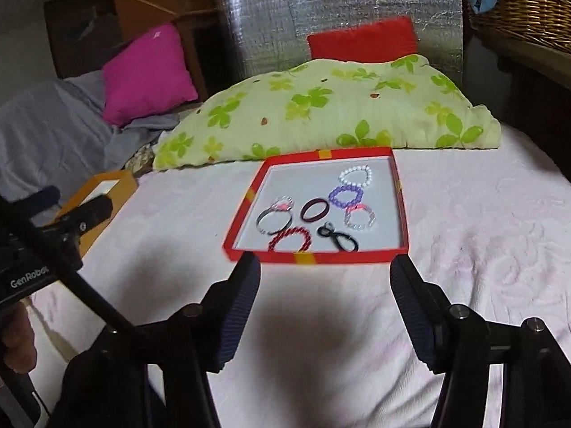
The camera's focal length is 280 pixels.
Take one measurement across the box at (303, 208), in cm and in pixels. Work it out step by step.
Physical size ≈ 28.2 cm
Edges: (237, 212), (403, 203)
Size in the image = √((403 − 237)² + (212 − 203)²) = 166 px
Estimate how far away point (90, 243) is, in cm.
47.3
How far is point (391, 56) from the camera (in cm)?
92.7
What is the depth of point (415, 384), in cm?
21.9
